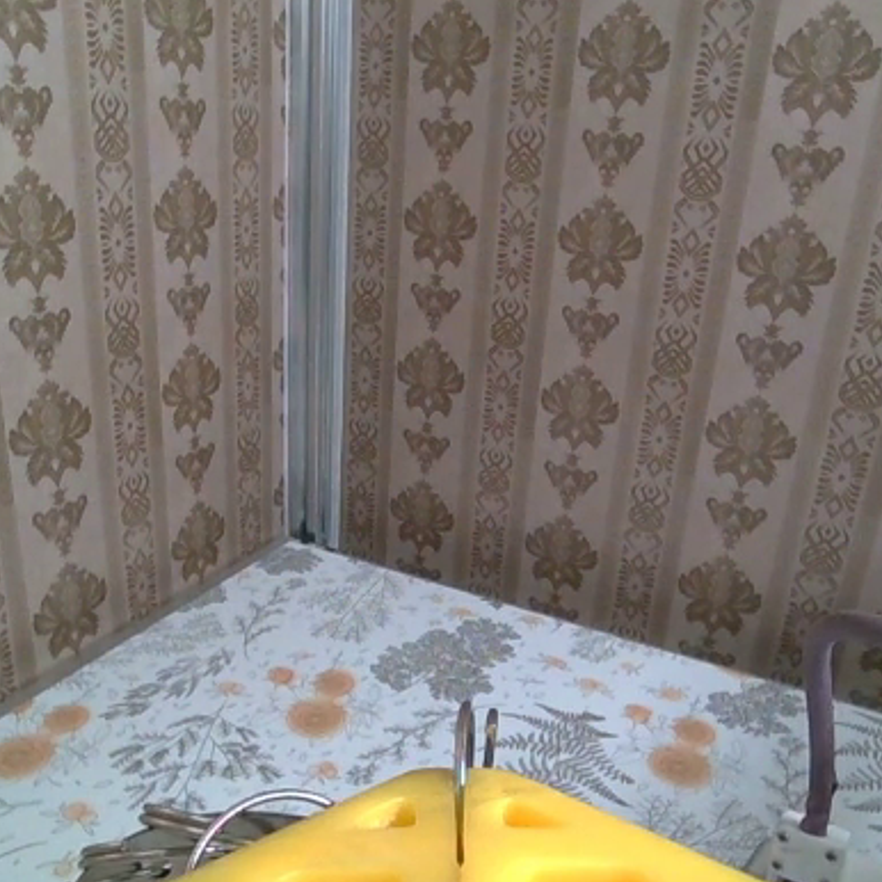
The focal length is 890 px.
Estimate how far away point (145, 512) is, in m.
0.71
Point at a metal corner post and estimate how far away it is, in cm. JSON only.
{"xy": [316, 236], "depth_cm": 79.0}
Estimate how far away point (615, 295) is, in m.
0.71
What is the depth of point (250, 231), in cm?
74.3
